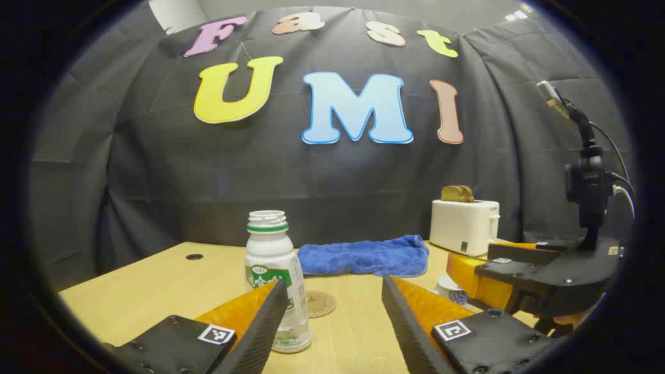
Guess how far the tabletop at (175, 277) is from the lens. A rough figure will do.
320mm
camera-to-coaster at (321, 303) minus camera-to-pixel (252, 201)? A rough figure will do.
-249mm
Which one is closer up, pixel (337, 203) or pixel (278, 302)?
Pixel (278, 302)
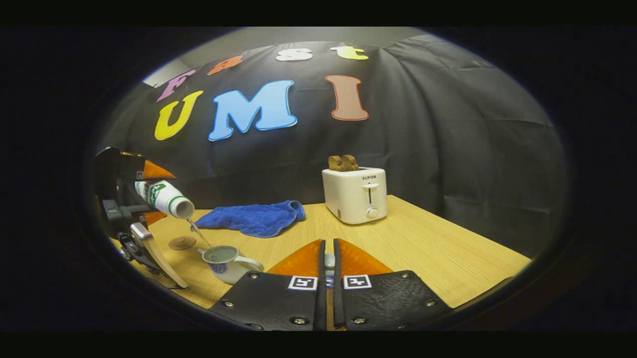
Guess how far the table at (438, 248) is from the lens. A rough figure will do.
216mm
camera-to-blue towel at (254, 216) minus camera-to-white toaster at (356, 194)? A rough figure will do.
111mm
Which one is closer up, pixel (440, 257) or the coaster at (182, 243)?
Pixel (440, 257)
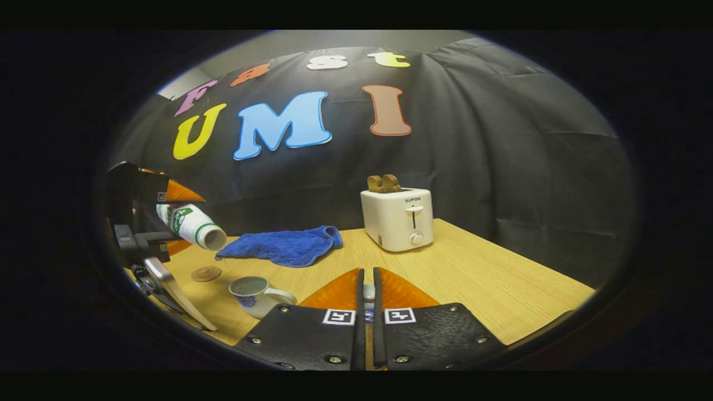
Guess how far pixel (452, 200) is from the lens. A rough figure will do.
580mm
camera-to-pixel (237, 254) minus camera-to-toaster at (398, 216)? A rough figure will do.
68mm
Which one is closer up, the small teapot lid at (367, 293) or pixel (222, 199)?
The small teapot lid at (367, 293)
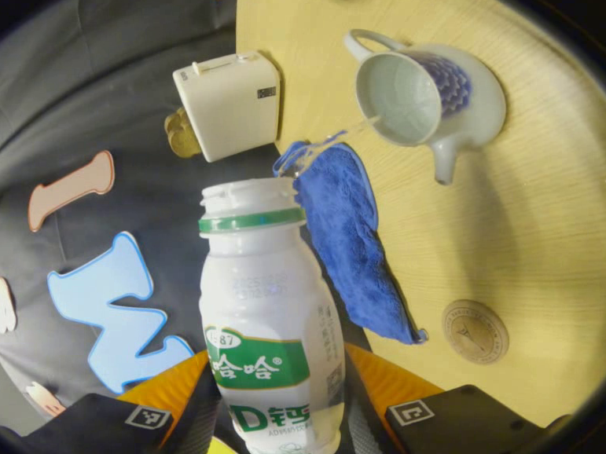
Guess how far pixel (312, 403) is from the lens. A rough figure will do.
81mm
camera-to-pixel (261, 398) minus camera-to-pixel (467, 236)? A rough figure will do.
-114mm
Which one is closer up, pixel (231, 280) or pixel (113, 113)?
Pixel (231, 280)
